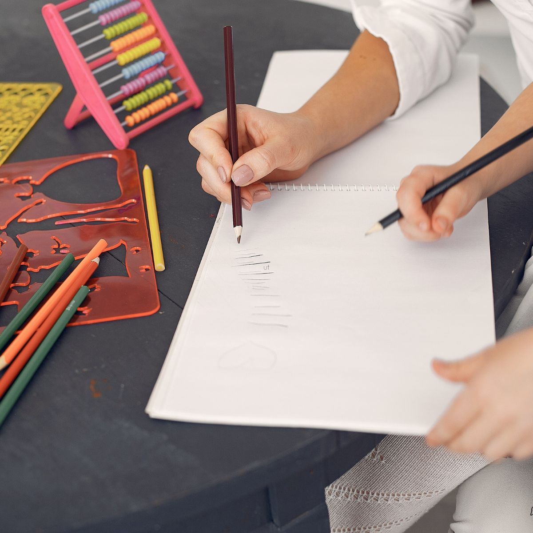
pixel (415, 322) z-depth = 661mm
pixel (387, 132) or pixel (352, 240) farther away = Pixel (387, 132)
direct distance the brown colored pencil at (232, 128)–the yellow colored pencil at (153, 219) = 98mm
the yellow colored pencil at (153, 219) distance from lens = 766mm
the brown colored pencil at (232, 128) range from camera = 755mm
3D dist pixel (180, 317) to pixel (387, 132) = 309mm
